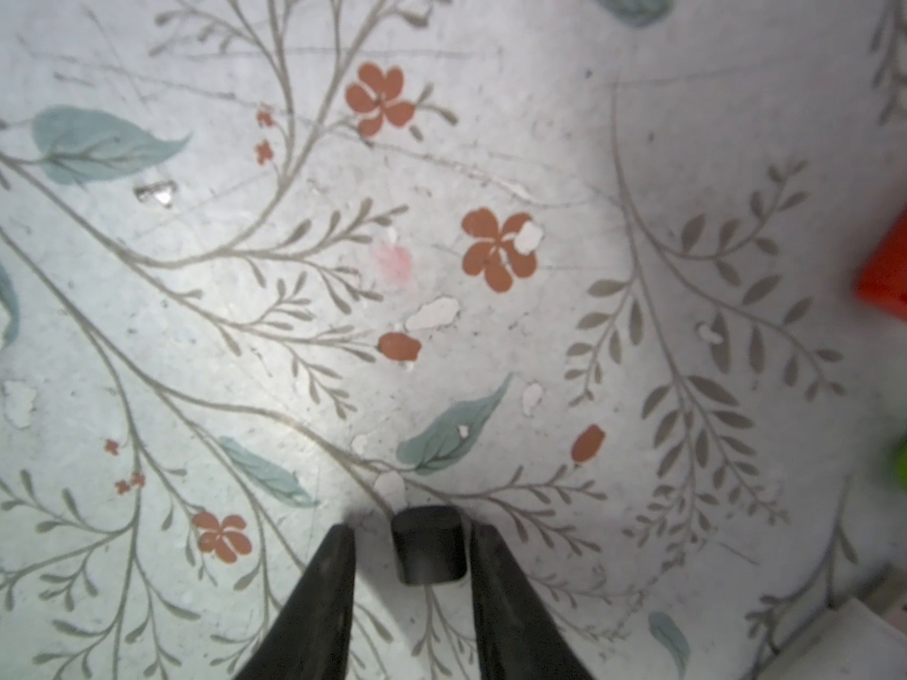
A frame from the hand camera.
Looking through the camera, the small black plastic cap is about 0.090 m away.
To fit around the small black plastic cap, the fingers should spread 0.017 m.
